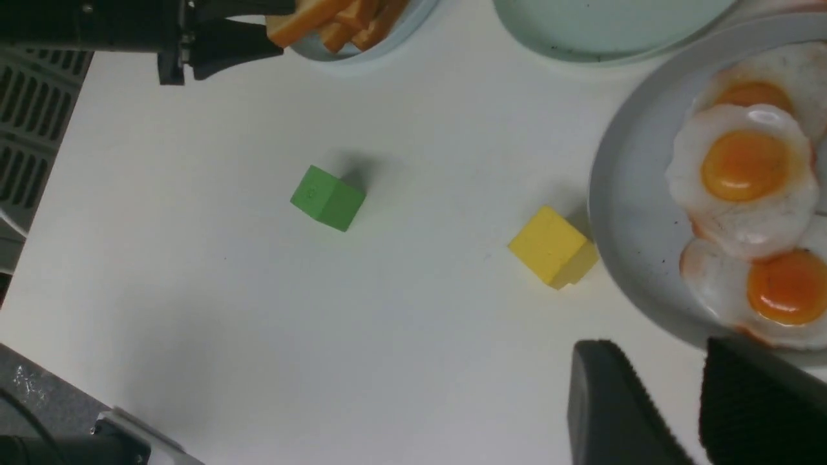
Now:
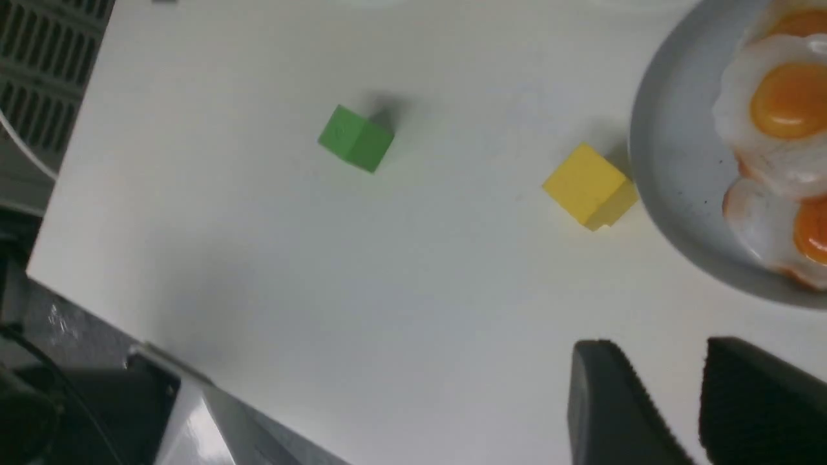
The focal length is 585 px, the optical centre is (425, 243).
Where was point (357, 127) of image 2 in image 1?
[329, 187]
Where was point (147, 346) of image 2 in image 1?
[117, 412]
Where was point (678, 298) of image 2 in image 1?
[641, 355]
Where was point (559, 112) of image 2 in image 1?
[523, 173]
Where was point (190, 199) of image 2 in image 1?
[161, 257]
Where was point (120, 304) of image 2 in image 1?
[87, 365]
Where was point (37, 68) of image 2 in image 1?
[11, 123]
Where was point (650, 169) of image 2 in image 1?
[610, 230]
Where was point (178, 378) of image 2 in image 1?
[148, 445]
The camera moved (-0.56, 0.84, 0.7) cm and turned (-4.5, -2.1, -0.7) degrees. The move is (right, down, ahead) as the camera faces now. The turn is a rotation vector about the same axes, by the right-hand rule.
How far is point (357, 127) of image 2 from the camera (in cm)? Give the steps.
In image 1: (329, 187)
Lens distortion: small
Without the rotation = (329, 187) rotated by (4.5, 2.1, 0.7) degrees = (351, 140)
Parallax in y = 140 - 127 = 13 px
Pixels from centre = 140 - 243 = -103 px
Depth = (focal length · move down - pixels from centre · move ahead) / parallax = (585 · 0.84 - (-103) · 0.7) / 13 = (491.4 - (-72.1)) / 13 = 563.5 / 13 = 43.3 cm
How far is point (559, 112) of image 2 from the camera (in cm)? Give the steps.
In image 1: (523, 173)
Lens distortion: small
Without the rotation = (523, 173) rotated by (4.5, 2.1, 0.7) degrees = (548, 127)
Parallax in y = 127 - 112 = 15 px
Pixels from centre = 127 - 243 = -116 px
Depth = (focal length · move down - pixels from centre · move ahead) / parallax = (585 · 0.84 - (-116) · 0.7) / 15 = (491.4 - (-81.2)) / 15 = 572.6 / 15 = 38.2 cm
